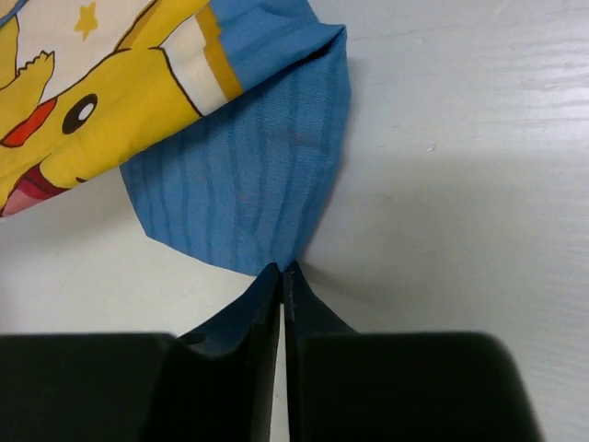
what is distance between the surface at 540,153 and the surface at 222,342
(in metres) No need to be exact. I get 0.09 metres.
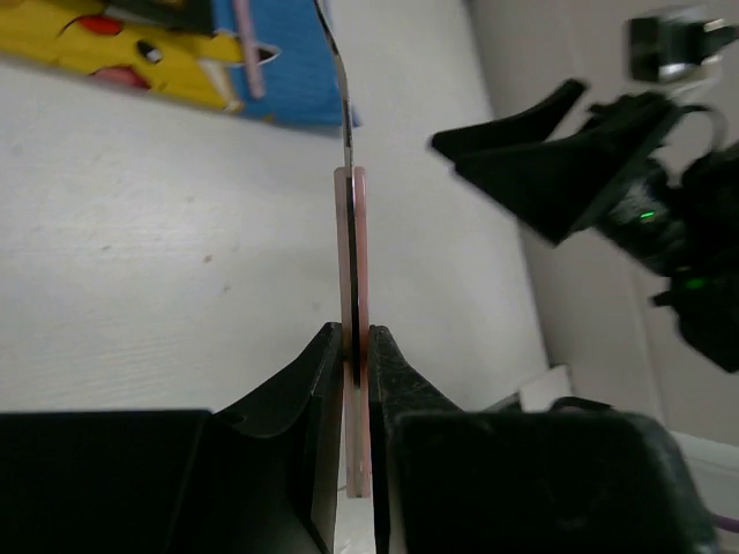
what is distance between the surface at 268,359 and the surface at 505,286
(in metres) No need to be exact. I get 0.44 metres.
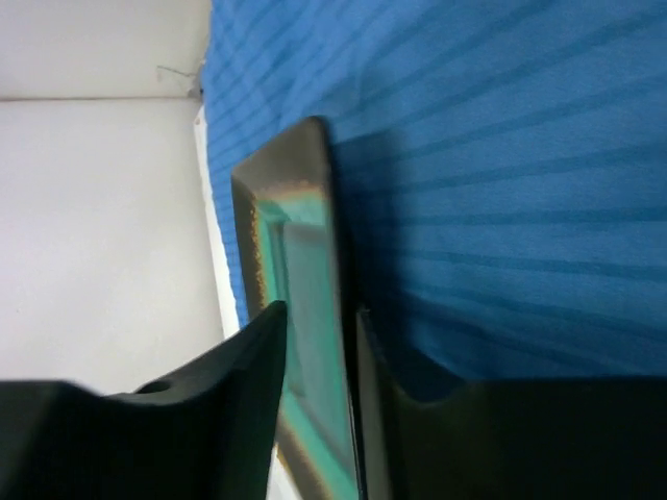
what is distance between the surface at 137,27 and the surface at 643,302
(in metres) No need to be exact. I get 0.45 metres.
